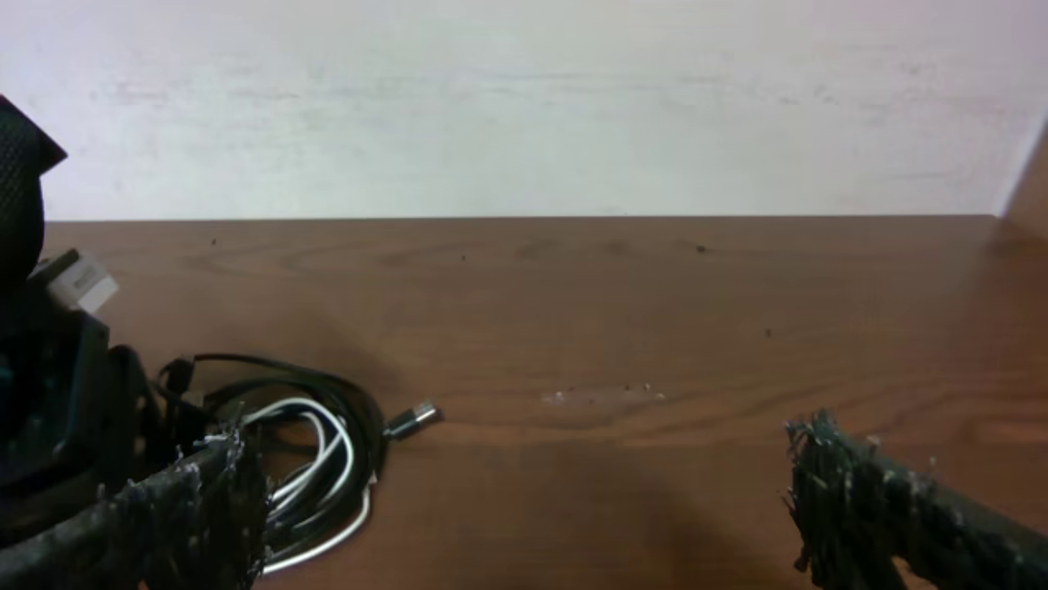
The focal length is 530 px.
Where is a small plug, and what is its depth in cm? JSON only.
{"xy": [405, 425], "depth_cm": 32.6}
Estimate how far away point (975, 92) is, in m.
0.537
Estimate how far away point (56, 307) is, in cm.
23.5
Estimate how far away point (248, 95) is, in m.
0.542
